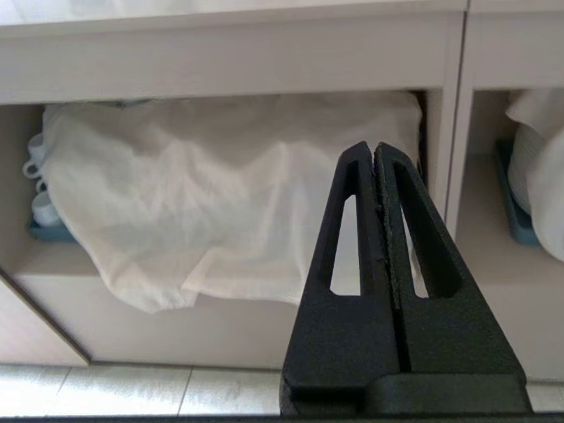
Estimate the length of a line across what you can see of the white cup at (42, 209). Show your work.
Real size: about 6.9 cm
Endpoints: (35, 195), (51, 226)
Size in pixels = sqrt((51 - 35)^2 + (226 - 195)^2) = 35 px
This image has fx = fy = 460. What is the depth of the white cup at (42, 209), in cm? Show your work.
Distance = focal length * real size / size in pixels = 460 * 6.9 / 35 = 90.7 cm
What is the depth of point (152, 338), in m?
1.015
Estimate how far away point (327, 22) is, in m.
0.466
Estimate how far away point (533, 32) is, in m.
0.455
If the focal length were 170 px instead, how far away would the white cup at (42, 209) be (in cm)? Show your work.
Distance = focal length * real size / size in pixels = 170 * 6.9 / 35 = 33.5 cm
